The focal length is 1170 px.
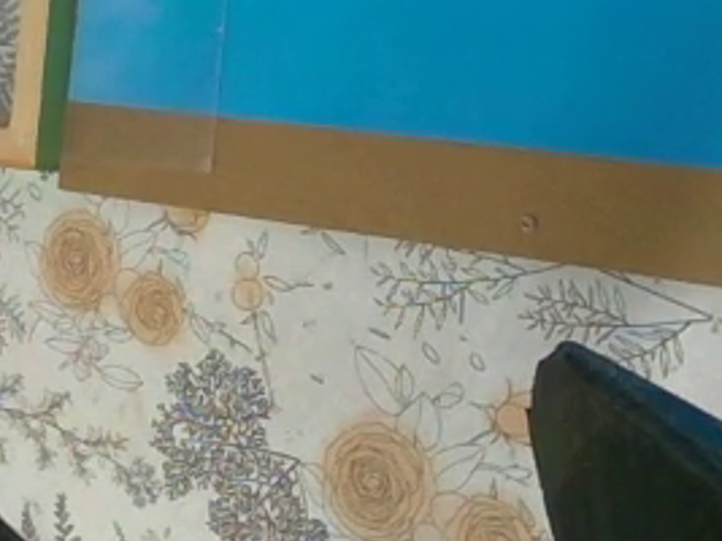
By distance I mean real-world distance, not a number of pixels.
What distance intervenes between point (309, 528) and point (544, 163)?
0.145 meters

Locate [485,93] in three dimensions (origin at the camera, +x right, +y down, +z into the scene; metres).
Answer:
(0.036, -0.054, 0.360)

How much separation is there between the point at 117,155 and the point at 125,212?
0.022 metres

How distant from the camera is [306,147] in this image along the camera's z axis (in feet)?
1.282

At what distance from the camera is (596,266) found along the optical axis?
34.6 centimetres

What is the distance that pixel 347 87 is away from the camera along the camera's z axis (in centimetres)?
38.3

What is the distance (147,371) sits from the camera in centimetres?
43.0

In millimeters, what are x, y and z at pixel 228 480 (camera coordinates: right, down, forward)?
(-48, 74, 414)

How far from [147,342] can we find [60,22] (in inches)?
4.92

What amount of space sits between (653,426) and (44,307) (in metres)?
0.373

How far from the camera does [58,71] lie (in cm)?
43.3

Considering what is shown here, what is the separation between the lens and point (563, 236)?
35.0 cm

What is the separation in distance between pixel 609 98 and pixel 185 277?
163 mm

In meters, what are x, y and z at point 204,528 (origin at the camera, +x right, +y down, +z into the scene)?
(-0.057, 0.093, 0.420)

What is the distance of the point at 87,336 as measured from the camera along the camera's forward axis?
0.444 m

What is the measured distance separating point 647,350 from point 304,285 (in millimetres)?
114

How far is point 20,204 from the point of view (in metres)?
0.459

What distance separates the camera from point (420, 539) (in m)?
0.380
